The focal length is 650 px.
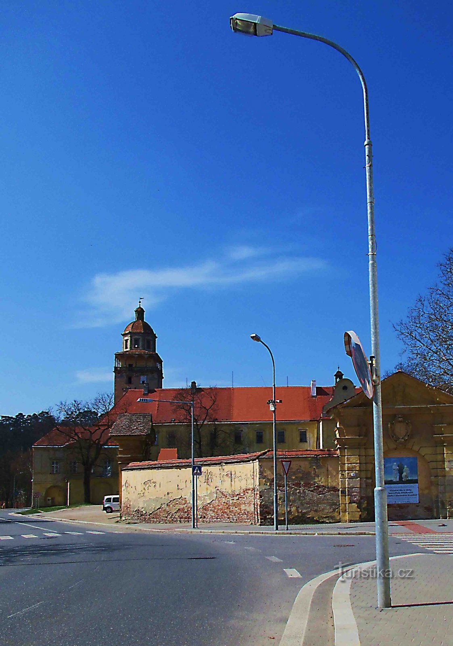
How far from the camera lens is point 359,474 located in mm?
28484

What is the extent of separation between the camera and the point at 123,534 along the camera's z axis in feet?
93.5

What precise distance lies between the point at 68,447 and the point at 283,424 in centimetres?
2518

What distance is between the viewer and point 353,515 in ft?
92.4

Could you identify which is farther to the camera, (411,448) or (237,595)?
(411,448)

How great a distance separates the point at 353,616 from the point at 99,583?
5.65 m

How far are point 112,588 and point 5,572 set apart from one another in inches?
165

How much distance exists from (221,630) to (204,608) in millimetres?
1444

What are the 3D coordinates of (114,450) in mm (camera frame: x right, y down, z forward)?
(-13525, 15350, 78750)

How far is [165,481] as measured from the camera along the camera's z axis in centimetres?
3444

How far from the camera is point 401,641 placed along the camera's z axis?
6.83 m

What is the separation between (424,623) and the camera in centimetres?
757

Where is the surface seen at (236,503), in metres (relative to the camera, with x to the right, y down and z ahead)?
(0.47, 8.38, 30.38)

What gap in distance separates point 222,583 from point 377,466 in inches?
174

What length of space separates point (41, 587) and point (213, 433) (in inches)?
2506

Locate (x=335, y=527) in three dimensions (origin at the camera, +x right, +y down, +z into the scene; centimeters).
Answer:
(435, 811, 2595)

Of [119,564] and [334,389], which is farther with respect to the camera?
[334,389]

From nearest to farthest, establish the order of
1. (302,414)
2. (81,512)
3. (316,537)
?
(316,537), (81,512), (302,414)

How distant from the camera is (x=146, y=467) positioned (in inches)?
1406

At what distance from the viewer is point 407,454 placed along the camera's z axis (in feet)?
94.0

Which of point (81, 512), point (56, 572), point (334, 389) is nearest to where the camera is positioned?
point (56, 572)

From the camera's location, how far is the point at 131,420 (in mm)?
39812

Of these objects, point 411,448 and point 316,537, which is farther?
point 411,448
